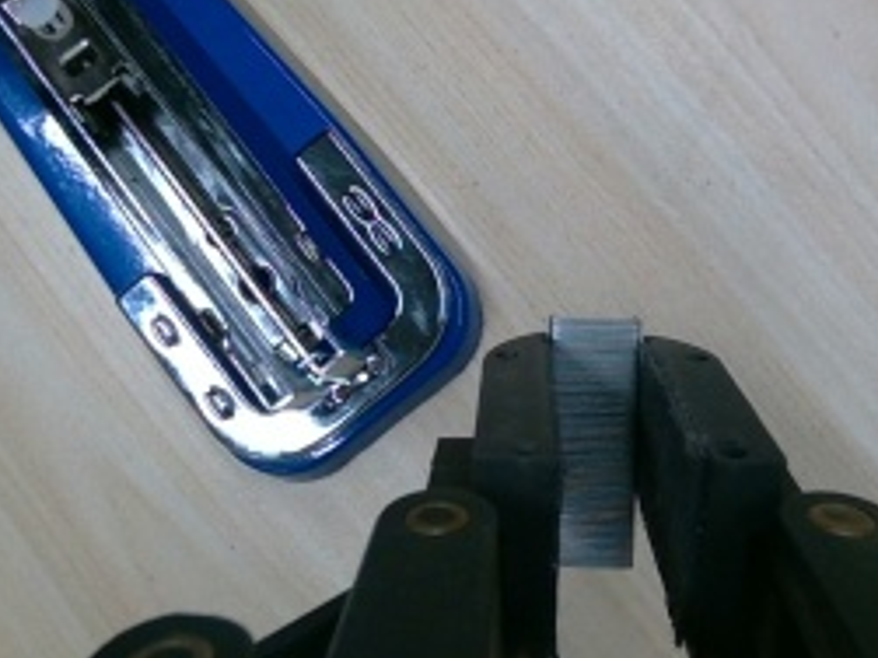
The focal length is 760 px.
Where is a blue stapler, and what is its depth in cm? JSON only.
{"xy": [292, 292], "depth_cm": 13.5}
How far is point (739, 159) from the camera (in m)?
0.158
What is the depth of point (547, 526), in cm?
7.5
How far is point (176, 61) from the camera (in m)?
0.139
